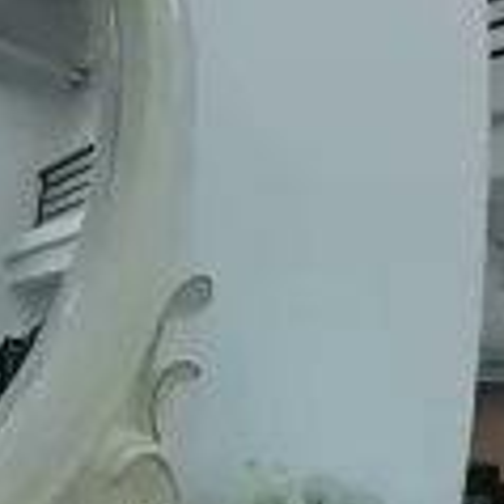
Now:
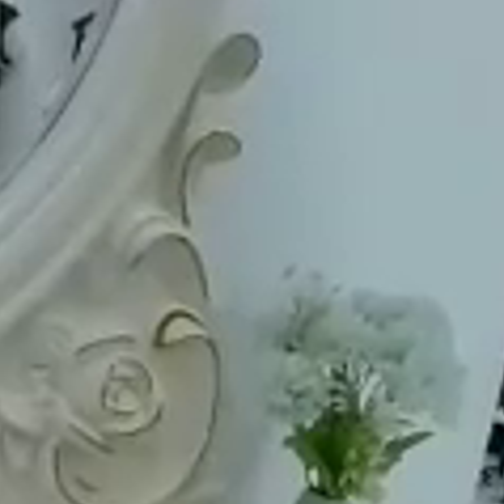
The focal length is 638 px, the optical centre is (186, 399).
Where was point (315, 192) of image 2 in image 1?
[269, 388]
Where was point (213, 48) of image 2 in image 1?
[173, 288]
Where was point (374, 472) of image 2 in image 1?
out of view
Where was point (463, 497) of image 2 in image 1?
out of view
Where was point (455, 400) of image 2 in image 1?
out of view
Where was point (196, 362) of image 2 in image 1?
out of view
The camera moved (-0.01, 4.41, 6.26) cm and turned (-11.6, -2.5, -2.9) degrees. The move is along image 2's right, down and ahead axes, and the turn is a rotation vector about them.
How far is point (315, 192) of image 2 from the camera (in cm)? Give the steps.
In image 1: (269, 388)
Lens distortion: too large to triangulate
Estimated depth ≈ 47.9 cm
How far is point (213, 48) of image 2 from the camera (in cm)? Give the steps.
In image 1: (173, 288)
Lens distortion: too large to triangulate
Estimated depth ≈ 34.1 cm
